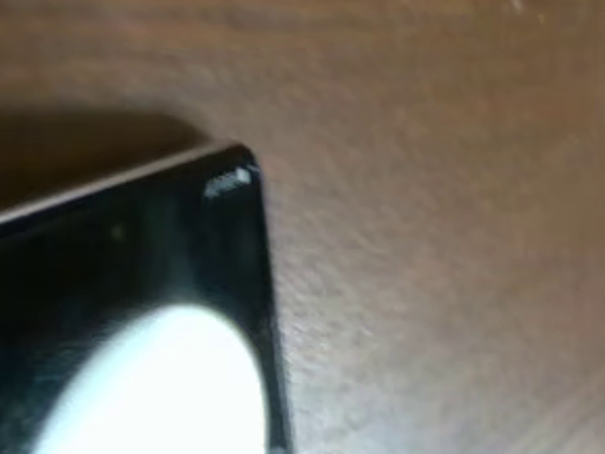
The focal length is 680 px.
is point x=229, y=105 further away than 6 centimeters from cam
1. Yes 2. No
1
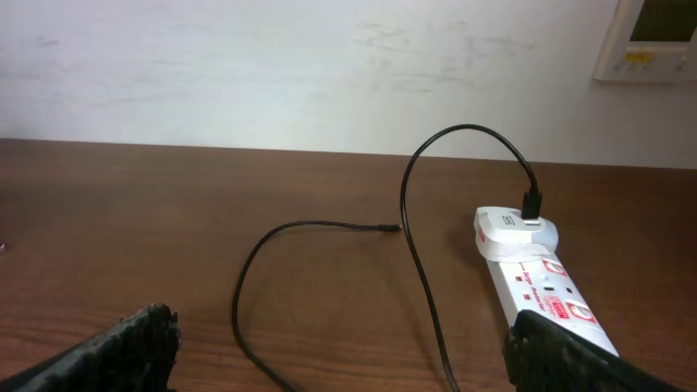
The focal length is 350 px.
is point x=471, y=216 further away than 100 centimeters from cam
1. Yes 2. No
2
